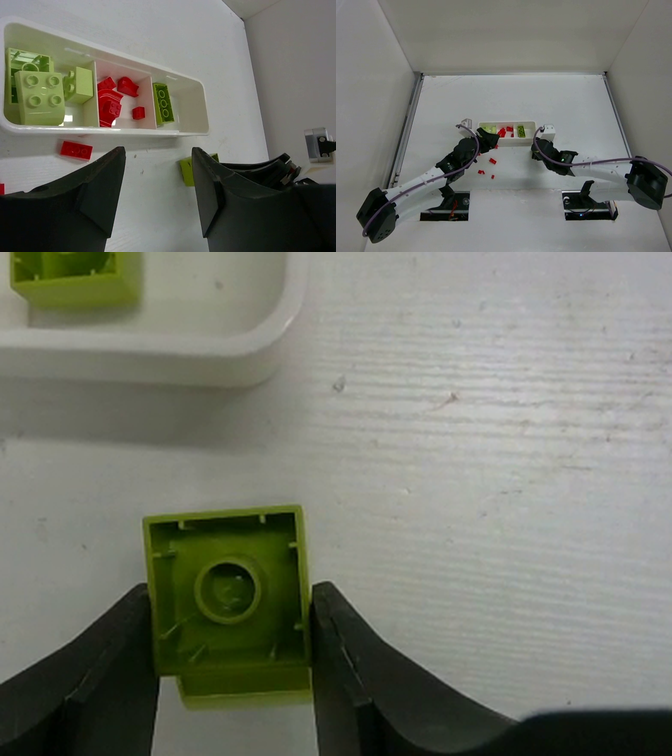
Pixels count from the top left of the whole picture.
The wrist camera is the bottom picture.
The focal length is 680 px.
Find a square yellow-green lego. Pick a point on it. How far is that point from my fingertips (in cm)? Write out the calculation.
Where the fingertips would meet: at (236, 598), depth ≈ 14.9 cm
Square yellow-green lego: at (229, 592), depth ≈ 13.8 cm
Ahead = object depth − fingertip depth = 13.8 − 14.9 = -1.1 cm
Right of the fingertips ≈ -0.1 cm
Down from the fingertips ≈ -0.3 cm
Straight-line distance = √(ahead² + right² + down²) = √((-1.1)² + (-0.1)² + (-0.3)²) = 1.1 cm
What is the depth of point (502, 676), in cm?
18.8
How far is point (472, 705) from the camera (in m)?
0.081
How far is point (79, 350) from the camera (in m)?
0.145
